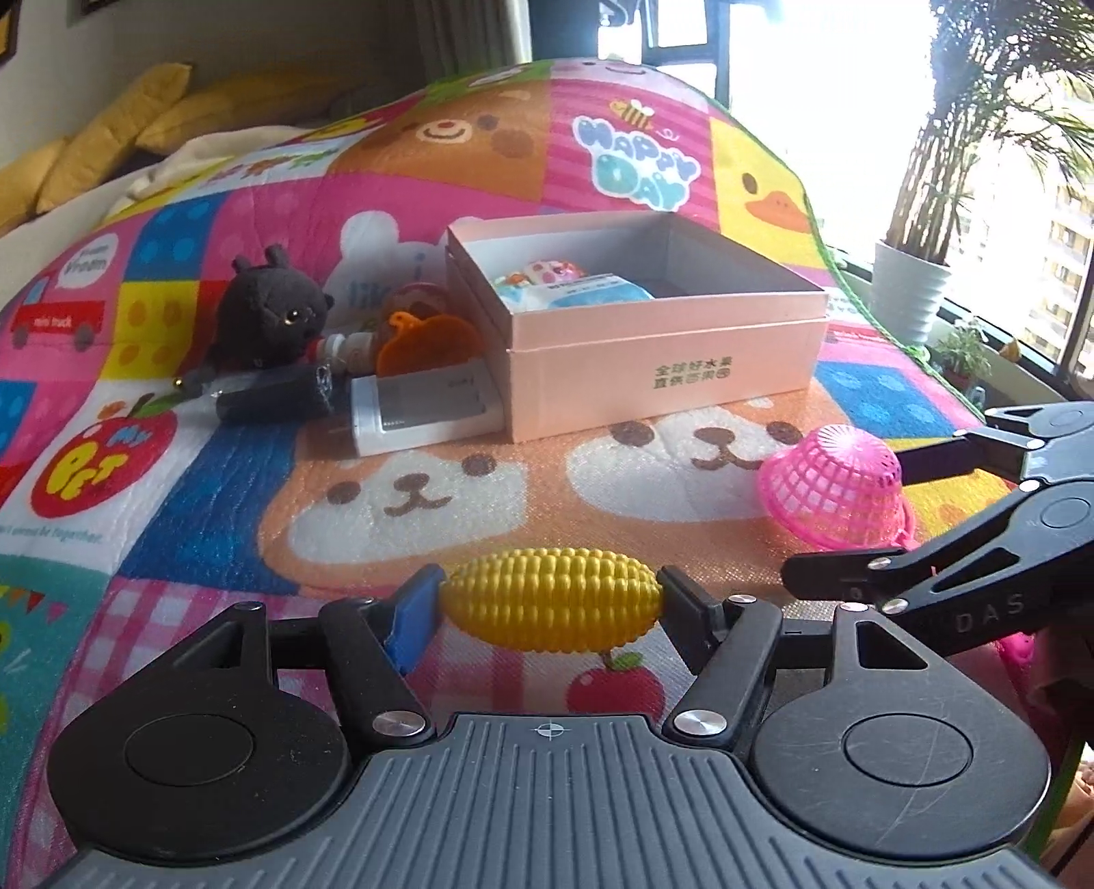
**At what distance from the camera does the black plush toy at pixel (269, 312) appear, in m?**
0.289 m

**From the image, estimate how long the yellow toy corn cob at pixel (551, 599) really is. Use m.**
0.058 m

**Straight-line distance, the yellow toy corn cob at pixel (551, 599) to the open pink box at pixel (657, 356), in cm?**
15.6 cm

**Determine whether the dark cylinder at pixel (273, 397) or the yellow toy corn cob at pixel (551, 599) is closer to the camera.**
The yellow toy corn cob

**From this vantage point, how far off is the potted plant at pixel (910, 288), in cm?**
125.1 cm

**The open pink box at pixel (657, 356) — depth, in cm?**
24.5 cm

